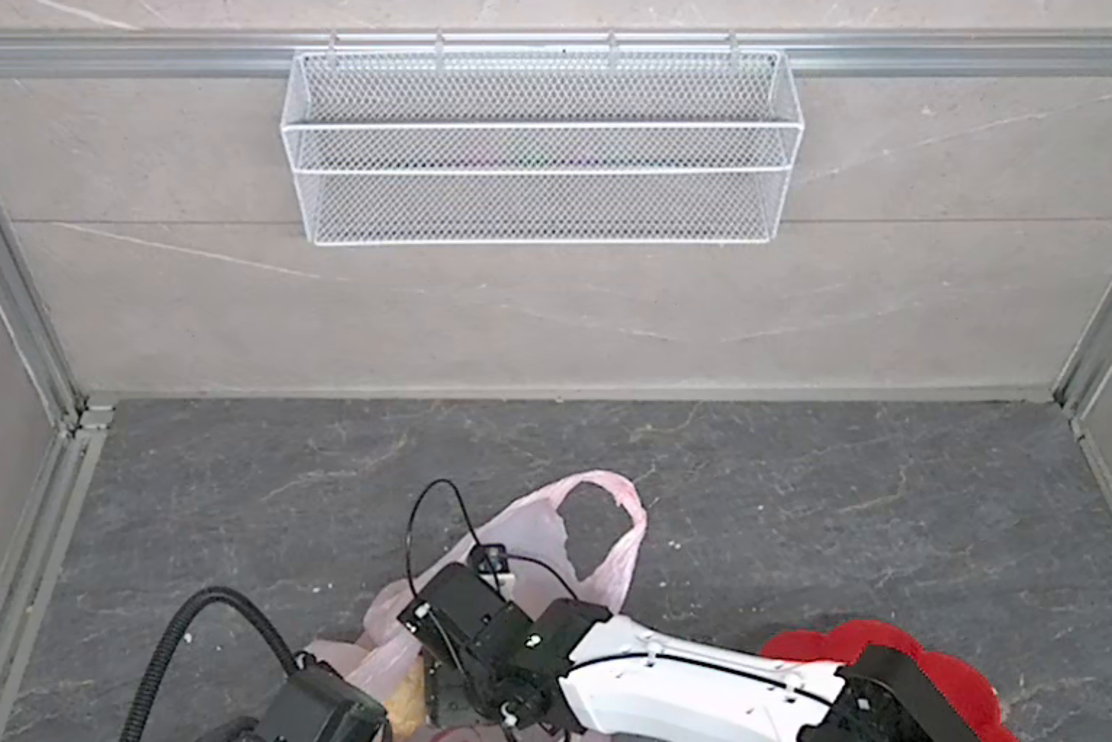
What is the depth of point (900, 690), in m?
0.559
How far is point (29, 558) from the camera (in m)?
1.150
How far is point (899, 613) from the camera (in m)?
1.053
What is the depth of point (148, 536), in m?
1.108
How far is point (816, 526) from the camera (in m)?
1.119
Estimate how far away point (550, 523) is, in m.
0.860
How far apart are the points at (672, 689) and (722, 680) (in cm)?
3.2
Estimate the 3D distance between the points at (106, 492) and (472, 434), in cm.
40.4
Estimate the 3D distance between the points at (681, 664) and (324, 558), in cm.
55.6
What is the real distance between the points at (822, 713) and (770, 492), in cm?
61.1
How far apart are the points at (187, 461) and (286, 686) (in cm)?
63.8
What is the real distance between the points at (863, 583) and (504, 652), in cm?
48.4
